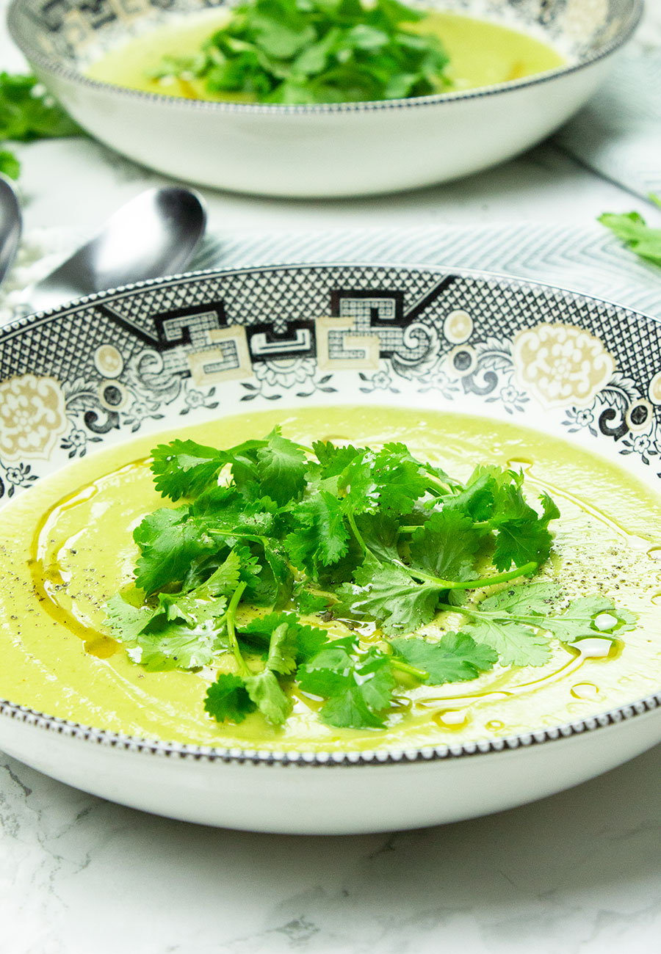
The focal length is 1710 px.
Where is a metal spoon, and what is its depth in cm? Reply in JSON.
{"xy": [129, 246], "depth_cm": 64.5}
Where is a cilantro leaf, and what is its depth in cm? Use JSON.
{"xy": [174, 644], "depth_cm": 43.9}
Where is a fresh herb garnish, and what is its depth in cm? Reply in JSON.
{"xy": [345, 577], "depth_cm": 45.6}
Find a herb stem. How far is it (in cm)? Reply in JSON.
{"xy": [470, 583], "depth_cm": 44.9}
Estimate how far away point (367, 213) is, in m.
0.701
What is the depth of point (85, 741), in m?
0.375
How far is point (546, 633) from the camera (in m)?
0.441
